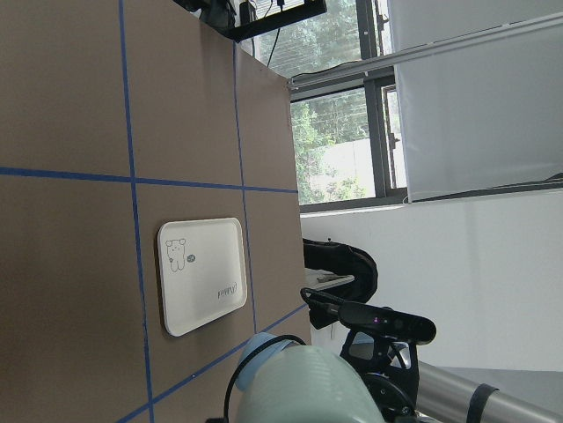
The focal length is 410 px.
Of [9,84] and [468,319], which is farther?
[468,319]

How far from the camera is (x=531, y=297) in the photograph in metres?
2.08

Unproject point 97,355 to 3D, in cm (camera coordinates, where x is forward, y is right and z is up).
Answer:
(62.9, -28.4, -21.9)

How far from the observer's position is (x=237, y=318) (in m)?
1.01

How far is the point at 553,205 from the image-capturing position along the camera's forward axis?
6.664 ft

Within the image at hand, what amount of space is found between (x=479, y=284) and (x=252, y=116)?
1.66 meters

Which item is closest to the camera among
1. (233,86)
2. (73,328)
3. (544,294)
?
(73,328)

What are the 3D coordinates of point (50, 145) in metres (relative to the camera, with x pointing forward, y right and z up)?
(0.588, -0.333, 0.097)

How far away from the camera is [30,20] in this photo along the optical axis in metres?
0.57

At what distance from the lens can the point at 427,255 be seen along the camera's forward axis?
2278 millimetres

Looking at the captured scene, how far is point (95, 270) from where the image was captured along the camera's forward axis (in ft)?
2.10

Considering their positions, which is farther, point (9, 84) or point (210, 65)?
point (210, 65)

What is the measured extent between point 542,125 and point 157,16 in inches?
79.28

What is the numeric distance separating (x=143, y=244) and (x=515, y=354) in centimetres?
213.2

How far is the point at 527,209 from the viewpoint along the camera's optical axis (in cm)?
207.9

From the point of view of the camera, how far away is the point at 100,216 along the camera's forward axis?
65.9 centimetres

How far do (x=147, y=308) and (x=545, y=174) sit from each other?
83.29 inches

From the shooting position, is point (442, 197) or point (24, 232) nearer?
point (24, 232)

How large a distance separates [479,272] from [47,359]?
6.990 feet

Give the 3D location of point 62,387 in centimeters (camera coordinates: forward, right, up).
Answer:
(57.3, -30.8, -24.5)

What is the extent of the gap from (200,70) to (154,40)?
15.4 centimetres

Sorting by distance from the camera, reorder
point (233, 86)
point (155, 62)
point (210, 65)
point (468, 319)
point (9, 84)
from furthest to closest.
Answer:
point (468, 319), point (233, 86), point (210, 65), point (155, 62), point (9, 84)

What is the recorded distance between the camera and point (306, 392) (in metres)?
0.14
